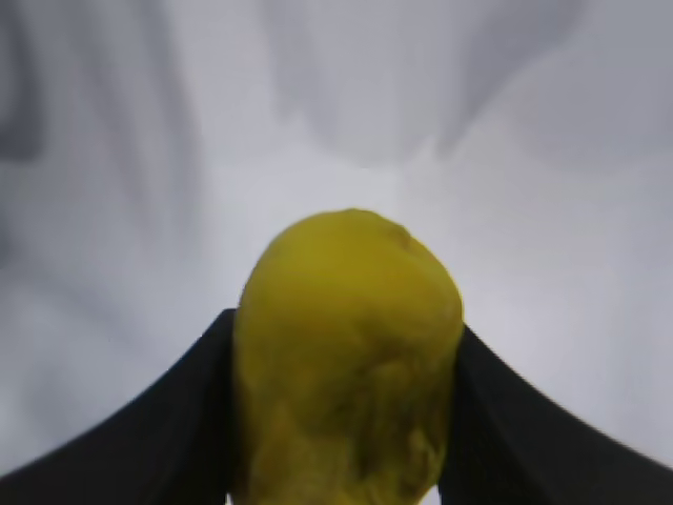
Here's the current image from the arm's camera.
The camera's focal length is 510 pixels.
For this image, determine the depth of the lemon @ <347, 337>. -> 8.3 centimeters.
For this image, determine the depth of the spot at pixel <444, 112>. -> 16.8 centimeters.
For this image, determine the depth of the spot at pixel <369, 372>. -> 8.5 centimeters.
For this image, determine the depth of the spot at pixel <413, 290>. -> 8.7 centimeters.
